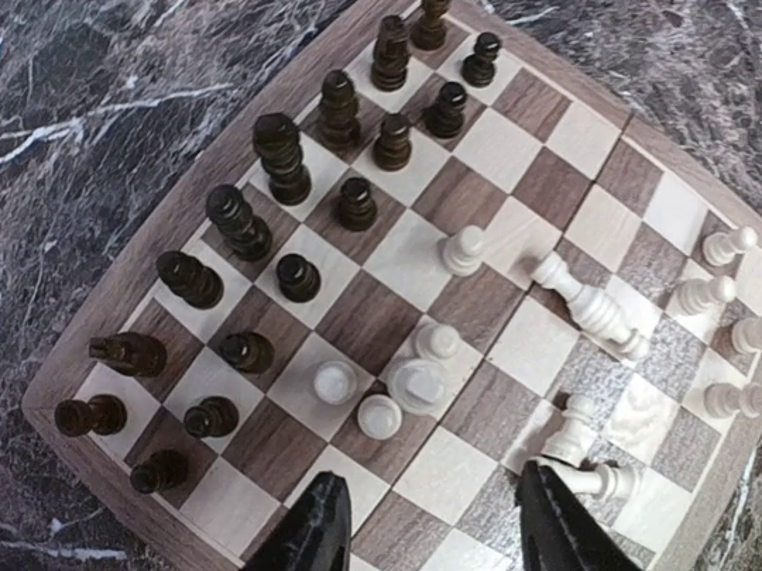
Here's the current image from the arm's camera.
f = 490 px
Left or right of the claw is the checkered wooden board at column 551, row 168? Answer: right
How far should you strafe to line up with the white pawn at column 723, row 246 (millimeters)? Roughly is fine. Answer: right: 134
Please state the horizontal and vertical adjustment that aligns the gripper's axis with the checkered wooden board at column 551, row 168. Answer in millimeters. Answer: right: 52, then up: 30
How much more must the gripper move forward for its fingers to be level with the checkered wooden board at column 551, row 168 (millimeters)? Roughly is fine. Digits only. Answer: 139
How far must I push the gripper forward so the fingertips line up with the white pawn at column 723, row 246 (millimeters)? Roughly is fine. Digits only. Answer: 113
